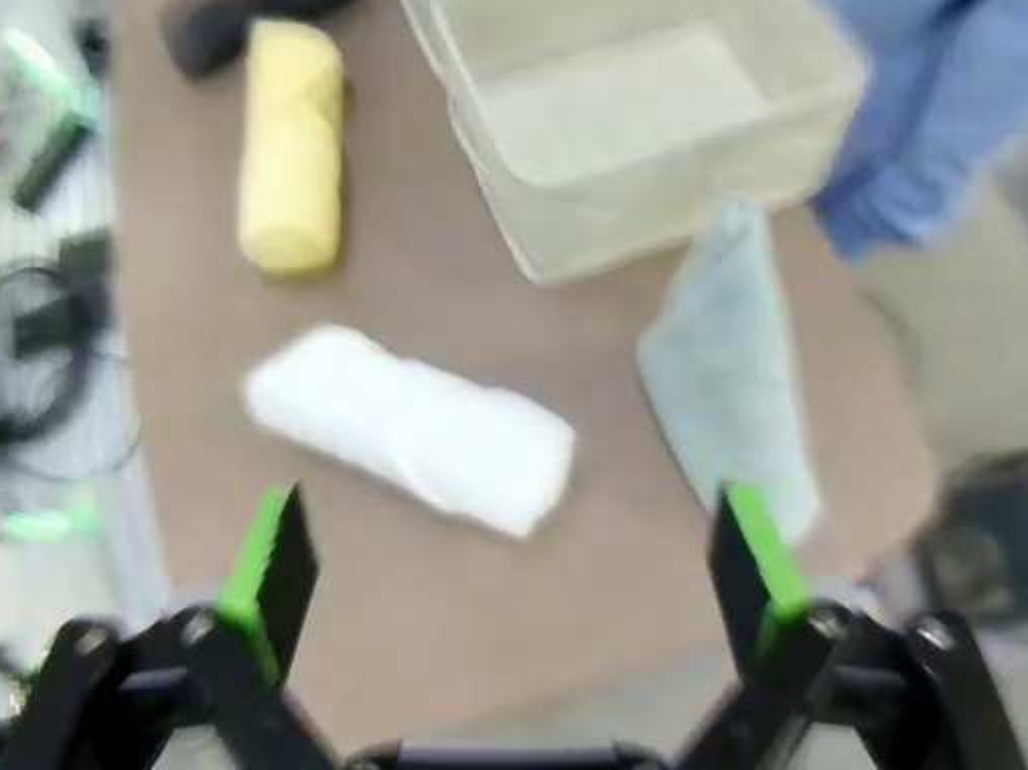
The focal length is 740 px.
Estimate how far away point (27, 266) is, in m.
0.765
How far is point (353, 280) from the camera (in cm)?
59.5
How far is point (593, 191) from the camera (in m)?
0.470
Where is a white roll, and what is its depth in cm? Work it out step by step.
Pixel: (483, 454)
Endpoints: (256, 367), (565, 485)
Apparent span = √((565 - 256)² + (485 - 367)²) = 331 px
True span ≈ 22.6 cm
Depth = focal length × true span / apparent span = 740 × 22.6 / 331 = 50.5 cm
